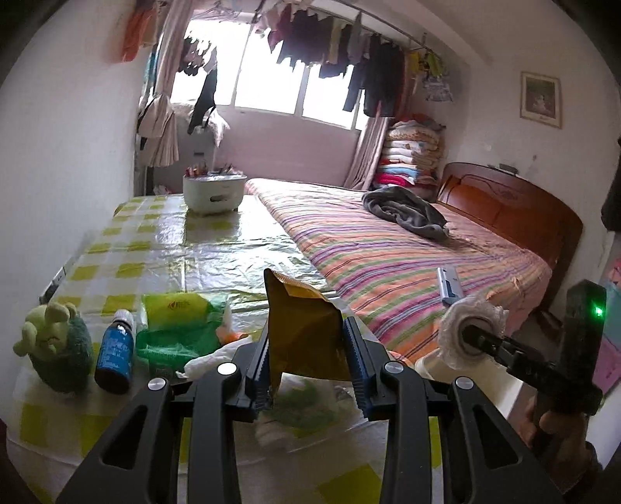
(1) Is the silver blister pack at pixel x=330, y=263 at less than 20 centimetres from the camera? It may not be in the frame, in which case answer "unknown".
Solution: unknown
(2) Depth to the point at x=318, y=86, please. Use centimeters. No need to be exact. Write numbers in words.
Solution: Two hundred twenty-five centimetres
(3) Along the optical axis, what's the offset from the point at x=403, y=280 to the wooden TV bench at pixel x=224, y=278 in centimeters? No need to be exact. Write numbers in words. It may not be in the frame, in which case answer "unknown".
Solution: unknown
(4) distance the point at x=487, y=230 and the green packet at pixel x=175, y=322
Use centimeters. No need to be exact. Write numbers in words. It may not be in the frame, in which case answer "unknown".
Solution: Two hundred twenty-six centimetres
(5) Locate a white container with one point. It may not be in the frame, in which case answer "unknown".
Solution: x=214, y=192
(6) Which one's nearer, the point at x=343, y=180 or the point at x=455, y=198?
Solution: The point at x=455, y=198
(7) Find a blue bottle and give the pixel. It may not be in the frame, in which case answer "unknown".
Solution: x=115, y=357
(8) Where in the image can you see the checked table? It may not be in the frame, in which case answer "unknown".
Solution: x=128, y=268
